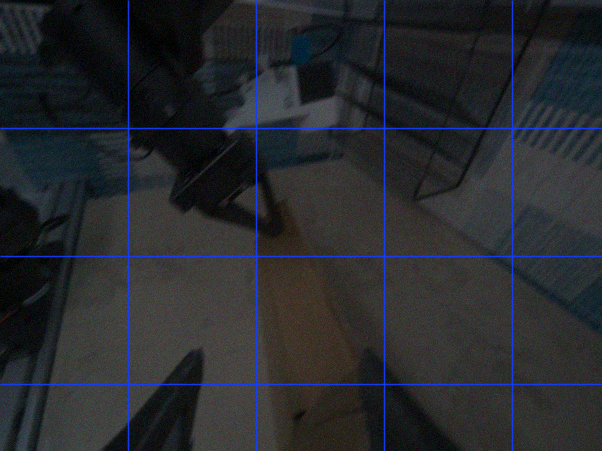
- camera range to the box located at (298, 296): 19.9 centimeters
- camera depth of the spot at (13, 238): 26.6 centimeters
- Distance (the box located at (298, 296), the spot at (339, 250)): 30.1 centimeters
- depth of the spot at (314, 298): 19.5 centimeters
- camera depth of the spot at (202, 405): 27.2 centimeters
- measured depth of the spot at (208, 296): 37.5 centimeters
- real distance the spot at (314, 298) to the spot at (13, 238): 35.1 centimeters
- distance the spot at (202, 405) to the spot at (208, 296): 13.7 centimeters
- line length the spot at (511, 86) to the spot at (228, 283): 59.1 centimeters
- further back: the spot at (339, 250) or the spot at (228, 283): the spot at (339, 250)
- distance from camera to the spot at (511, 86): 48.4 centimeters
